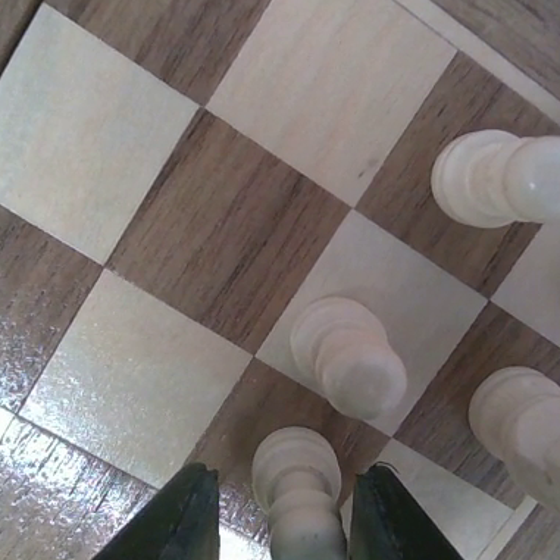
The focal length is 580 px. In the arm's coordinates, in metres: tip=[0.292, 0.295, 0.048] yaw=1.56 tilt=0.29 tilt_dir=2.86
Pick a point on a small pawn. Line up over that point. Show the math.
Small pawn: pixel (496, 180)
Spot straight below the gripper: (292, 497)
Gap right in the picture ≈ 0.026 m
Gap up in the picture ≈ 0.051 m
Picture right, in the arm's axes = (cos(yaw), sin(yaw)) = (cos(1.56), sin(1.56)) = (0.011, 1.000)
Picture up, in the arm's axes = (-sin(yaw), cos(yaw)) = (-1.000, 0.011)
Move = gap right * picture right + gap up * picture up = 0.026 * (0.011, 1.000) + 0.051 * (-1.000, 0.011) = (-0.051, 0.027) m
Goal = tip + move = (0.292, 0.295) + (-0.051, 0.027) = (0.241, 0.322) m
Distance to move = sqrt((-0.051)^2 + 0.027^2) = 0.058 m
Already lined up (within 0.02 m)? 0.058 >= 0.02, so no
